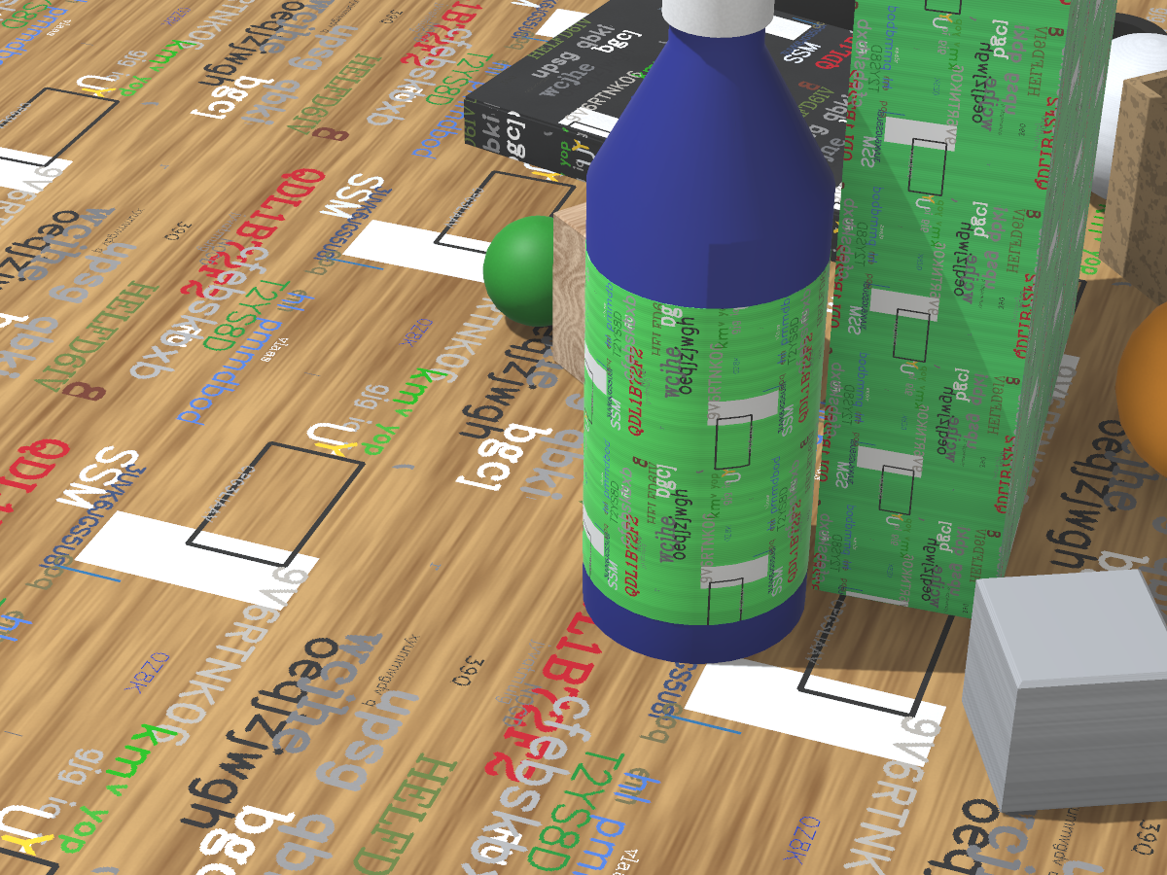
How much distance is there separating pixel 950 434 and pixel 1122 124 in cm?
23.1

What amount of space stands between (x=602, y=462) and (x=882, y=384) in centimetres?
8.5

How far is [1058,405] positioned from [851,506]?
0.462 ft

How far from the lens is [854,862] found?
70.0 centimetres

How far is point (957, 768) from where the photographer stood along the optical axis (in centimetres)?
73.2

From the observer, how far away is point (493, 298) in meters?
0.913

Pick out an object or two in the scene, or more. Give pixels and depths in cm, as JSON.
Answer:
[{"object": "bottle", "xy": [704, 347], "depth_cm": 70.5}, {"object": "ball", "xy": [522, 270], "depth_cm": 90.0}]

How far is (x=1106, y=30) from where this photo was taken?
32.74 inches

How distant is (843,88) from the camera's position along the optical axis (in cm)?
103.7

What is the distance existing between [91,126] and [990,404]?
45.9cm

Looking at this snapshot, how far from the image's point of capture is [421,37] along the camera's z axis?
112.1 centimetres

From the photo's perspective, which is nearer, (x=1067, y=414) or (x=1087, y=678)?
(x=1087, y=678)

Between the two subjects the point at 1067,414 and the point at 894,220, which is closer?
the point at 894,220

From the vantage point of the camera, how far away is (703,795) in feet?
2.369

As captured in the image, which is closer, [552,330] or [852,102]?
[852,102]

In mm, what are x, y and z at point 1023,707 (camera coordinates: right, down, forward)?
(119, 73, 693)

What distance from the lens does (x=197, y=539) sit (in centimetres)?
81.9

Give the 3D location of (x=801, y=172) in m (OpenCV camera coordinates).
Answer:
(0.059, -0.072, 0.695)
